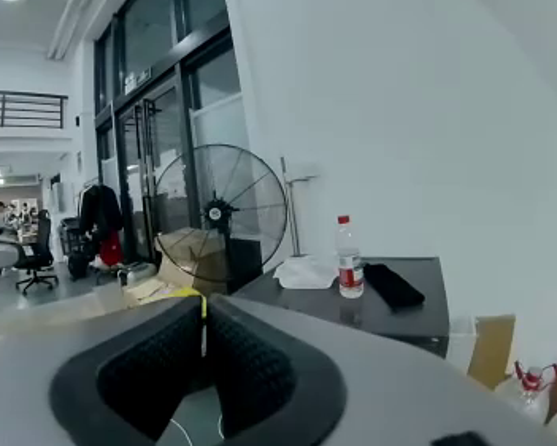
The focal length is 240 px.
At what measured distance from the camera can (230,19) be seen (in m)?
1.305

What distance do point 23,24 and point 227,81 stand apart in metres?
4.990

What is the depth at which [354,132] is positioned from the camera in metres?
1.155

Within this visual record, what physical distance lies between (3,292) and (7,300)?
17.24 inches

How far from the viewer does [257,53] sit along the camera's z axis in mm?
1283

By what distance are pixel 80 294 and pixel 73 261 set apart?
3.149ft

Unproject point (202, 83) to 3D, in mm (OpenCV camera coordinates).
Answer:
(-702, -1395, 2060)

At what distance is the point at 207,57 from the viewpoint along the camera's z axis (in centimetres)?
192.2

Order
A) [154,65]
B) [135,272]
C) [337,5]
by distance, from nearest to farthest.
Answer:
1. [337,5]
2. [135,272]
3. [154,65]

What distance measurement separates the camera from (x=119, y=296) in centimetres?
257.8

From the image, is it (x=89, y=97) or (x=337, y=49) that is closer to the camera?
(x=337, y=49)

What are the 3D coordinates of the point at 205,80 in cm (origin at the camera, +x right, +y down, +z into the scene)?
(-65.8, -140.4, 202.5)

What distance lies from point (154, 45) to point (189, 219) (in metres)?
2.359

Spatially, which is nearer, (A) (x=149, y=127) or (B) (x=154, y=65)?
(B) (x=154, y=65)

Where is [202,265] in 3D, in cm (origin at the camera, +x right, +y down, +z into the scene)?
(-53.9, 32.4, 170.1)

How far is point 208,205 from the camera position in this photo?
1.316m

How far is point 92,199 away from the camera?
2735 mm

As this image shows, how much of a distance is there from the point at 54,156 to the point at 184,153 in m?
4.521

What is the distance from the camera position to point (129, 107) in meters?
2.653

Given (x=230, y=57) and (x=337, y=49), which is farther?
(x=230, y=57)

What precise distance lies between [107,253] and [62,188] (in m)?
2.873

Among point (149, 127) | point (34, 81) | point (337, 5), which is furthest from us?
point (34, 81)

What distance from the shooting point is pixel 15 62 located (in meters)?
2.338
